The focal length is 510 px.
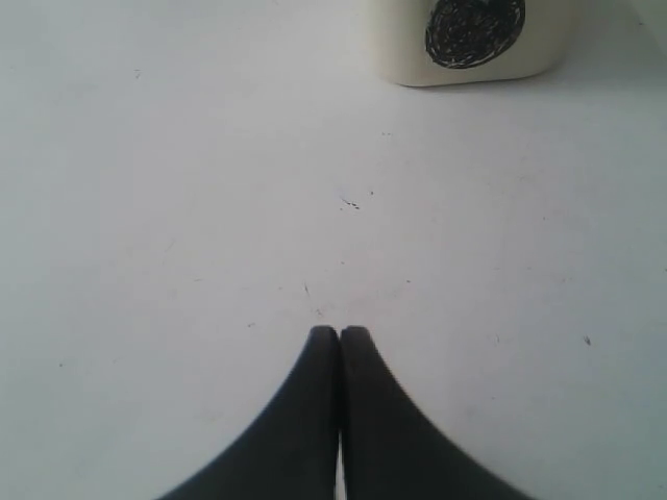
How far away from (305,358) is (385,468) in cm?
3.5

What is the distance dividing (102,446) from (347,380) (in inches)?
7.30

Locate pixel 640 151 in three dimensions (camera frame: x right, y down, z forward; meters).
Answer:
(0.204, -0.050, 0.343)

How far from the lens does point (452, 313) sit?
0.26 m

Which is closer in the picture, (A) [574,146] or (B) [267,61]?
(A) [574,146]

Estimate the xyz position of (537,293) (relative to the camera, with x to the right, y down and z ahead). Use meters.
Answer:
(0.107, 0.035, 0.268)

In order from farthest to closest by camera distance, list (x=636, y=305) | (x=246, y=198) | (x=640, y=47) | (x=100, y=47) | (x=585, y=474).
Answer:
(x=100, y=47)
(x=640, y=47)
(x=246, y=198)
(x=636, y=305)
(x=585, y=474)

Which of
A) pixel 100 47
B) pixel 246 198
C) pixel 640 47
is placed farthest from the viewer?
pixel 100 47

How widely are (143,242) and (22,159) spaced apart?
5.69 inches

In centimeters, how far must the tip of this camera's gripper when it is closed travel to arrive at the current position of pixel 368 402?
3.7

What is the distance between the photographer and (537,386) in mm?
232

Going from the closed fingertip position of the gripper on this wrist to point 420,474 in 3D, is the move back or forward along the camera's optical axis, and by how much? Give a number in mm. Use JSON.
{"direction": "back", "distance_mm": 56}

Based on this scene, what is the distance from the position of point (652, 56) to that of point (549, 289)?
273 mm

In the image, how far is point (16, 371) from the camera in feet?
0.84

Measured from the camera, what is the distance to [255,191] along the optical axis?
0.34 meters

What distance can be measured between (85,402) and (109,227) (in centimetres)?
11.9

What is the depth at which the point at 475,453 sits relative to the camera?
214 millimetres

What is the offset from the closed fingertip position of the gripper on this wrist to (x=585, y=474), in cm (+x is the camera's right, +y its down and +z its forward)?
(9.9, 6.7, 8.6)

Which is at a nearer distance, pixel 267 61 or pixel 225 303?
pixel 225 303

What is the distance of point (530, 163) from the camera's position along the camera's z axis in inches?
13.45

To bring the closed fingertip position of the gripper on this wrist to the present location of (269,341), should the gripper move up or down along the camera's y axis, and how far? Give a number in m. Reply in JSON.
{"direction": "down", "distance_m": 0.026}

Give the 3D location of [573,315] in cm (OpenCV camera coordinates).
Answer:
(12.1, 4.4, 25.8)

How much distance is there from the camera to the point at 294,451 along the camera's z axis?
7.0cm

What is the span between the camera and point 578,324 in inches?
9.98

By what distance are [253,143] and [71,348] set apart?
0.18 m

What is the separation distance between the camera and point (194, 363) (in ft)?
0.83

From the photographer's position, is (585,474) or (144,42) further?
(144,42)
